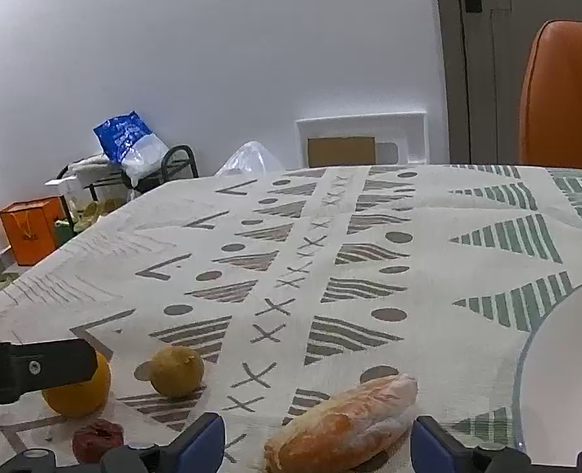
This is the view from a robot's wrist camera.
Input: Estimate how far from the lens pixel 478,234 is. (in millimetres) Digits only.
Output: 324
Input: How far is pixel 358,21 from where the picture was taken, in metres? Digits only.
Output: 1.545
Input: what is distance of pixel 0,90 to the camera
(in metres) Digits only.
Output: 2.136
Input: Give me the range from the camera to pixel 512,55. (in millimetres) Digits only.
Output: 1414
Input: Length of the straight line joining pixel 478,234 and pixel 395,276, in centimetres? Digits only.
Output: 7.9
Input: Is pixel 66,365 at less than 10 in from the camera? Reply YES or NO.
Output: YES
